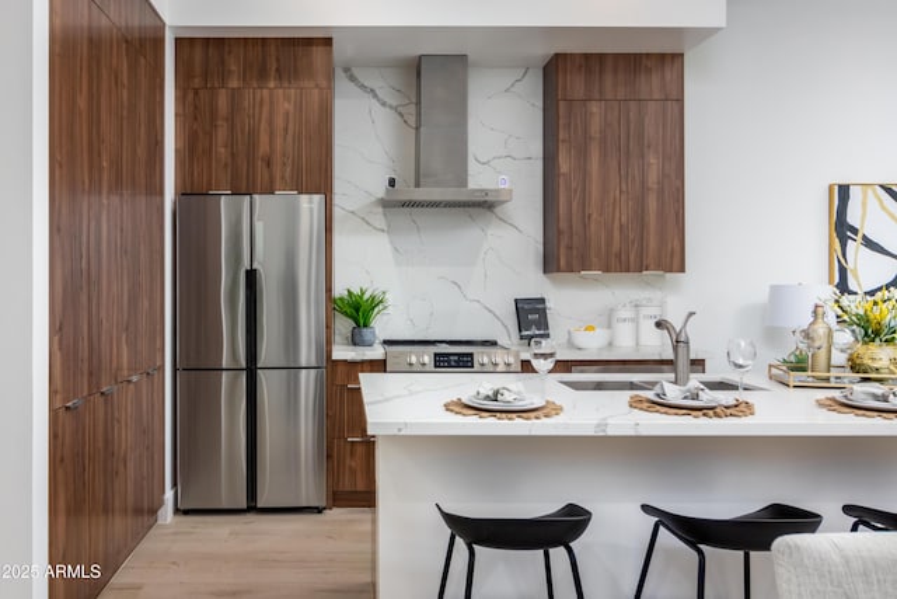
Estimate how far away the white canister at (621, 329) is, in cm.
456.2
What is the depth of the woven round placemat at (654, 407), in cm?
209.6
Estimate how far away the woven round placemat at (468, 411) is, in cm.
206.9
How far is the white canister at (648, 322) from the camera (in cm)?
454.7
